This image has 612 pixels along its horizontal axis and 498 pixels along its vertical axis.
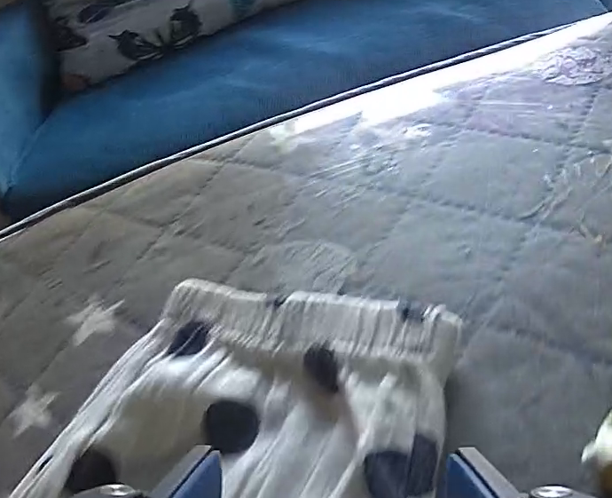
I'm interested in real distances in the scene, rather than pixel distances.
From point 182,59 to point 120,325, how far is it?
1.112 m

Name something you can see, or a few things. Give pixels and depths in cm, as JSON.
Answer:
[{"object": "blue sofa", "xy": [422, 25], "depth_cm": 105.7}, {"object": "gathered elastic waistband", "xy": [325, 313], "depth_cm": 20.9}]

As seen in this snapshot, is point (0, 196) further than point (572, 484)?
Yes

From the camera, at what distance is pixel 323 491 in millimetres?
171

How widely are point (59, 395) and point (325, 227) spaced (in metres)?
0.121

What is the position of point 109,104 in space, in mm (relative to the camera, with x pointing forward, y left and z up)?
(1225, 382, 285)

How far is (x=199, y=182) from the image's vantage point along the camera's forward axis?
308 millimetres

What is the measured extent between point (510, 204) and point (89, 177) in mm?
949

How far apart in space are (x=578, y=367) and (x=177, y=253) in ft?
0.549

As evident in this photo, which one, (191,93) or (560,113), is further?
(191,93)

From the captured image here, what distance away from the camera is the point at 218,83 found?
112.1 cm

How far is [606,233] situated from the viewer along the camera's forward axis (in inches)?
8.08

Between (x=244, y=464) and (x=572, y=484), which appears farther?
(x=244, y=464)

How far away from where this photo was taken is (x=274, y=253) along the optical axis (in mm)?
251

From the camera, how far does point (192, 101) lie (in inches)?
43.34

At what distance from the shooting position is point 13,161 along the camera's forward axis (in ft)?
3.789

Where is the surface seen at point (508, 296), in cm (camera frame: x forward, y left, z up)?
(20.0, -6.4, -1.4)

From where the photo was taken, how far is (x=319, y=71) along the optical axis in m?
1.037
